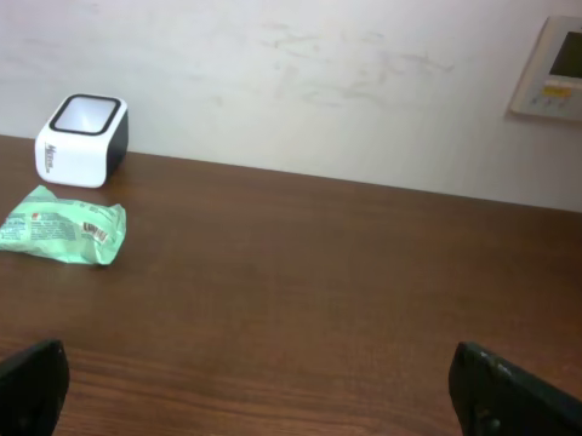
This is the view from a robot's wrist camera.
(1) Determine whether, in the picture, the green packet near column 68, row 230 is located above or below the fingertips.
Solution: above
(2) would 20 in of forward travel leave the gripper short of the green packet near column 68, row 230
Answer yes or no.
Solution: no
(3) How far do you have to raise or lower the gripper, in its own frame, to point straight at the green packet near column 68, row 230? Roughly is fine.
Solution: down: 9 cm
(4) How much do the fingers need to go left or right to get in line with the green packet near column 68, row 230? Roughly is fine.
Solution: left: 17 cm
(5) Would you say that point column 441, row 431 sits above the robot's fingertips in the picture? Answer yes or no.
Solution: no
